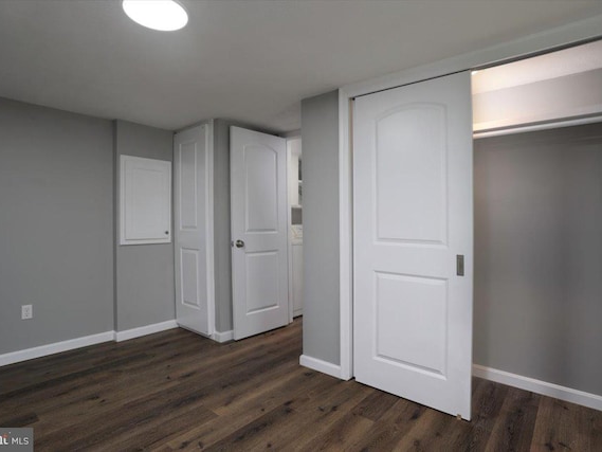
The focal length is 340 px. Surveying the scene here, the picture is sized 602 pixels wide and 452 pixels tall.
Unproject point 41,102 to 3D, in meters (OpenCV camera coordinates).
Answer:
(-2.19, -1.05, 2.83)

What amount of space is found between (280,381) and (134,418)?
3.21 feet

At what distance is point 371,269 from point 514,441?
1212mm

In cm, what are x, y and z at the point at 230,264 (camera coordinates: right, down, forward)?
(-73, 39, 345)

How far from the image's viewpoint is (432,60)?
6.89ft

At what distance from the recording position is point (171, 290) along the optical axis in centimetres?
378

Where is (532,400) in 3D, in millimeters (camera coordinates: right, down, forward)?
(1505, 1134, 2200)

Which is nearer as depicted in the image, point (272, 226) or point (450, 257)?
point (450, 257)

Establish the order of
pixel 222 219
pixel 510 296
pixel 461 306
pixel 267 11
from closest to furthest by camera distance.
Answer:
pixel 267 11 < pixel 461 306 < pixel 510 296 < pixel 222 219

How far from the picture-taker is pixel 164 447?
1767 millimetres

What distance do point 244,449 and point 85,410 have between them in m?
1.13

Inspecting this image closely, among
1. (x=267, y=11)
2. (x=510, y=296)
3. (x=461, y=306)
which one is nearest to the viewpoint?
(x=267, y=11)

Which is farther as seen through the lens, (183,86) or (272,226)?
(272,226)

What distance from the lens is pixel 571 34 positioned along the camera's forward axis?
170 centimetres

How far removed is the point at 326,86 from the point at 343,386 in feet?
7.18

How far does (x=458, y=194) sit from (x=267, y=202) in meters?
2.05

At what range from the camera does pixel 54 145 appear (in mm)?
3009

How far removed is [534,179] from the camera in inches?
90.9

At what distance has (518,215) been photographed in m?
2.37

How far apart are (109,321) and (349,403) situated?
99.4 inches

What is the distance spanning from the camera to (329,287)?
2.61 meters

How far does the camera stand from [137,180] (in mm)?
3459

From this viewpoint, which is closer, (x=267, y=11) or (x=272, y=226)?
(x=267, y=11)
